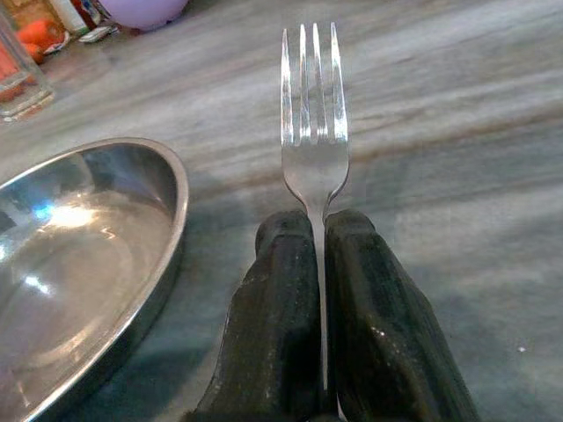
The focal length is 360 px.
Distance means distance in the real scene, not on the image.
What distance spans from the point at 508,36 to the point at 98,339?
0.253 meters

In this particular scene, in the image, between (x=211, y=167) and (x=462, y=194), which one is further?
(x=211, y=167)

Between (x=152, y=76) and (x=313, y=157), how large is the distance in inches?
10.46

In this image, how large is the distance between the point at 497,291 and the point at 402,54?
167mm

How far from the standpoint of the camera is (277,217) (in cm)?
10.1

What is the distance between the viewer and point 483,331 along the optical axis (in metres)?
0.098

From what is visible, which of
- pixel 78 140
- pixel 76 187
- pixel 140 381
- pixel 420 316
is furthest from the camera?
pixel 78 140

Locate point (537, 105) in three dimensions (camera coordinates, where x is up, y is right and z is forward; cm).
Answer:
(4.4, 11.2, 15.4)

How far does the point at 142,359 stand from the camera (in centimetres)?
12.3

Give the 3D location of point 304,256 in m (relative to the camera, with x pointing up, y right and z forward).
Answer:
(-0.010, 0.005, 0.074)

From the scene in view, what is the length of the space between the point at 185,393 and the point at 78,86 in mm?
377

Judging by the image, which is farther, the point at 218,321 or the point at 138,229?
the point at 138,229

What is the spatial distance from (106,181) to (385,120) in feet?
0.473

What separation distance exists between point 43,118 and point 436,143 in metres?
0.355

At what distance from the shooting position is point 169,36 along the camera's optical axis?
414 millimetres

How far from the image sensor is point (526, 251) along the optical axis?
0.111 m

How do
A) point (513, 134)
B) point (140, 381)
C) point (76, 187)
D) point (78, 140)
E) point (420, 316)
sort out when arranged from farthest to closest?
point (78, 140)
point (76, 187)
point (513, 134)
point (140, 381)
point (420, 316)

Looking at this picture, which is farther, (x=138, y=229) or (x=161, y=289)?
(x=138, y=229)

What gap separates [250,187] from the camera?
0.171 meters

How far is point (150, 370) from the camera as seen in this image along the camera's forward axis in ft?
0.391

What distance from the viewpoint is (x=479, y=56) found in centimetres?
19.5

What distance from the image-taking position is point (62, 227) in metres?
0.181

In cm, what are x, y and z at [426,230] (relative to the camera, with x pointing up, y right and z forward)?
(-0.9, 5.2, 12.7)
